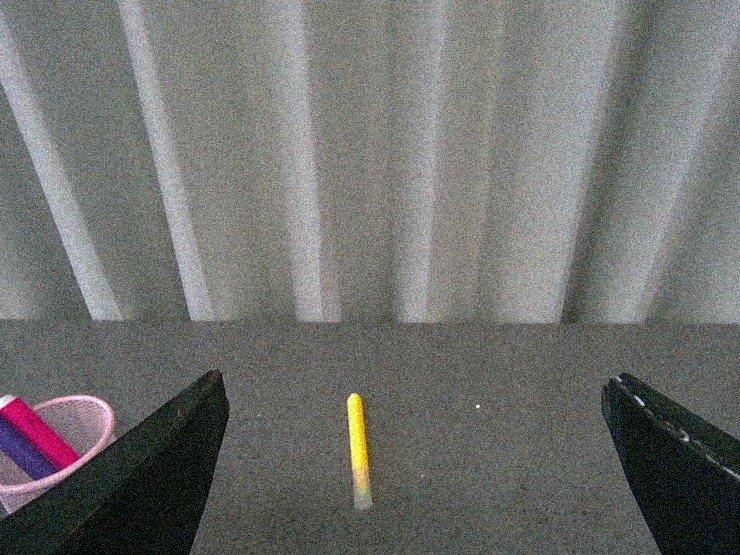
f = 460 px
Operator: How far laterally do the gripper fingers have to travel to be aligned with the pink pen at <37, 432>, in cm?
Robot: The horizontal offset in the image from the tool tip to the pink pen at <37, 432> is 27.0 cm left.
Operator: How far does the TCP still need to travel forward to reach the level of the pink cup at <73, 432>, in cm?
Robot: Projected onto the approach axis, the distance from the fingertips to the pink cup at <73, 432> comes to 20.0 cm.
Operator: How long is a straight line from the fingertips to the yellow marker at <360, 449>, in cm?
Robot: Straight-line range from the fingertips to the yellow marker at <360, 449>: 37.0 cm.
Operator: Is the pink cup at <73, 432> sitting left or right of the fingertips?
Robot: To bring the tool in line with the pink cup at <73, 432>, nudge it left.
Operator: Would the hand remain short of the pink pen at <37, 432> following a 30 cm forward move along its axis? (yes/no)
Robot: no
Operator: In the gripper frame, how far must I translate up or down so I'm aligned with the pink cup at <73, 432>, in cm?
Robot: In the gripper frame, the pink cup at <73, 432>'s up/down displacement from the approach line is 23.9 cm down.
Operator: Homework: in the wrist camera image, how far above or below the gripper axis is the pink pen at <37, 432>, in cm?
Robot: In the gripper frame, the pink pen at <37, 432>'s up/down displacement from the approach line is 21.1 cm down.
